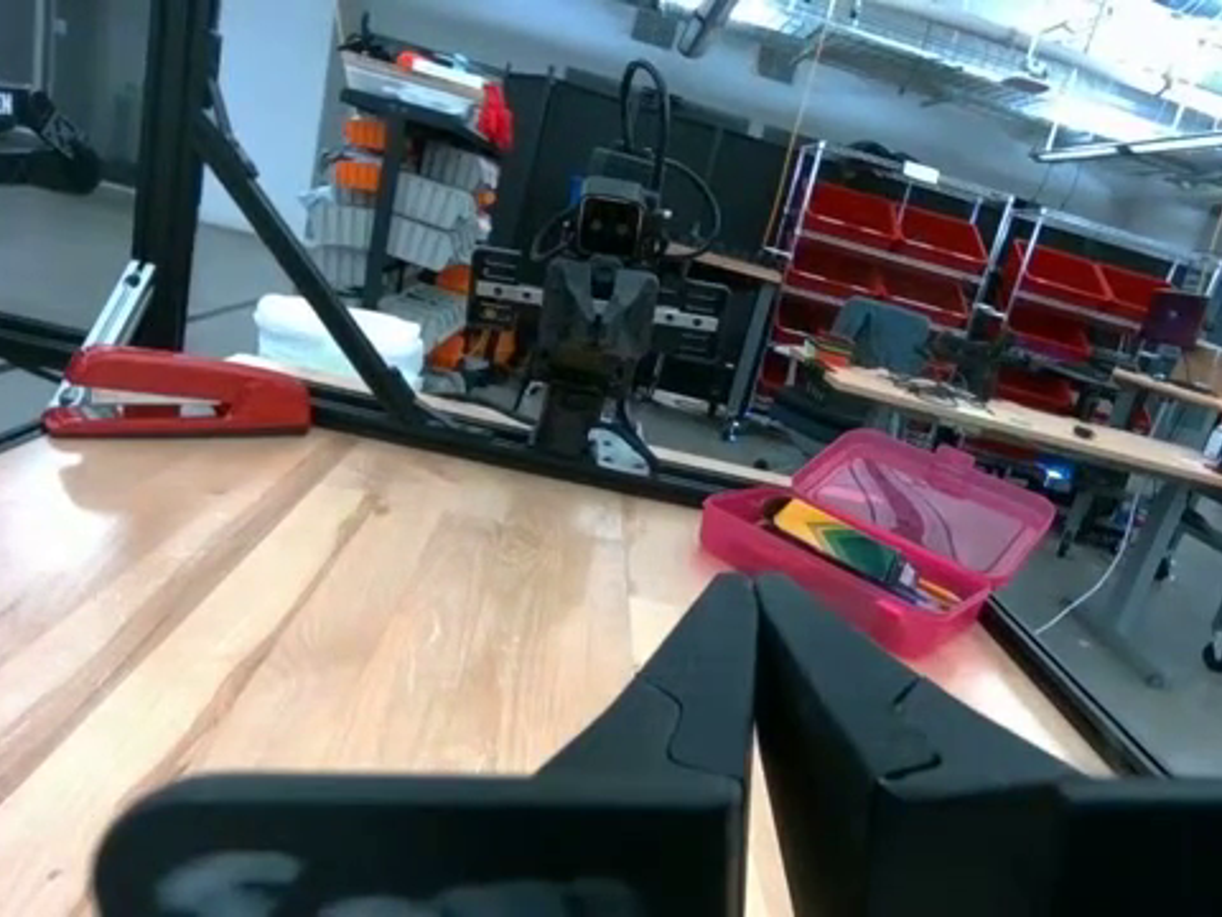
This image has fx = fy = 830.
breadth of the stapler at (138, 393) (cm) = 6.1
the pink plastic case at (963, 520) observed depth (cm) = 76.8
